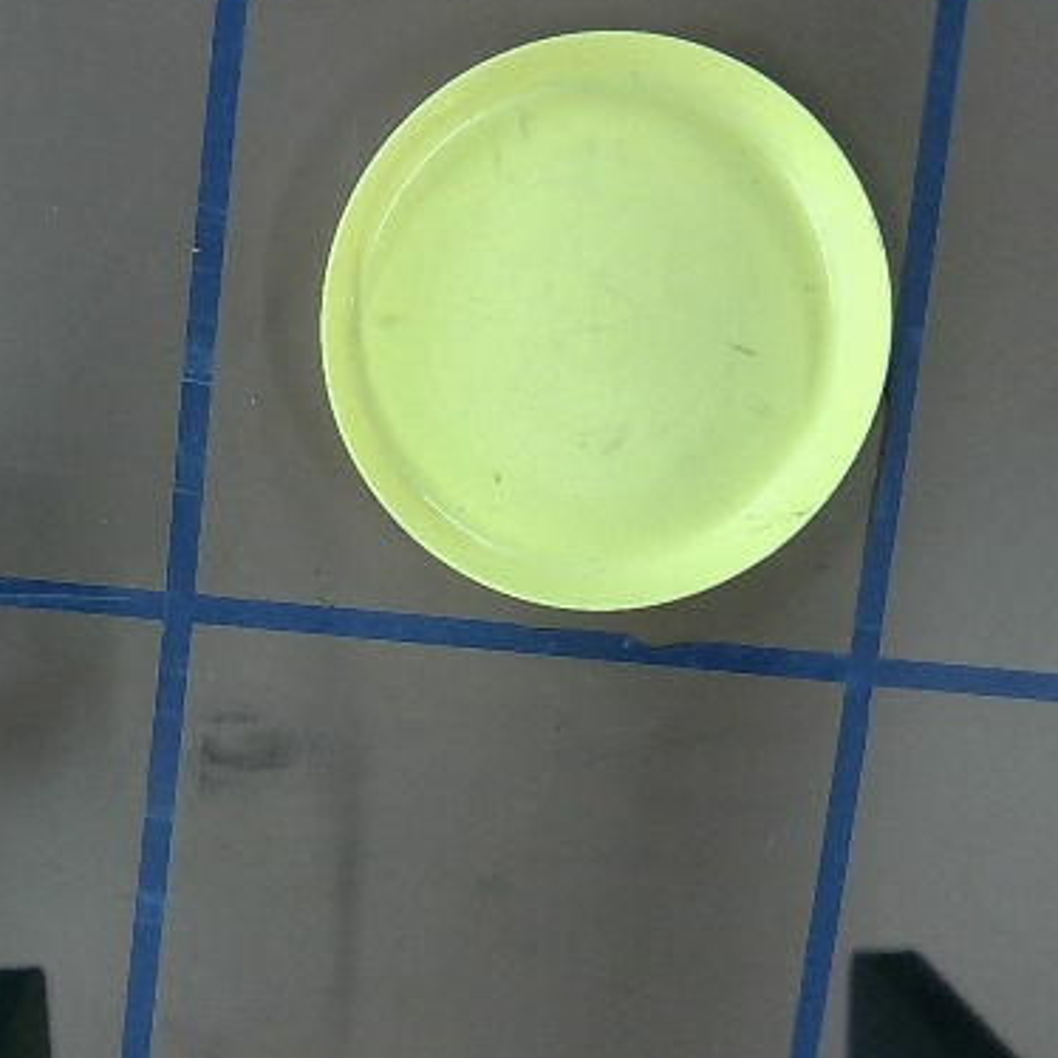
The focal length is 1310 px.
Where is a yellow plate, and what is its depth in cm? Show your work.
Pixel: (606, 315)
Edges: (605, 32), (605, 606)
Apparent size = 606 − 32 = 574 px
Real size ≈ 18.5 cm
Distance from the camera = focal length × real size / apparent size = 1310 × 18.5 / 574 = 42.2 cm
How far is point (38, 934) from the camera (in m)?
0.46
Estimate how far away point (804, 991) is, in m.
0.47
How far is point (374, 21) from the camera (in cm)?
42.6
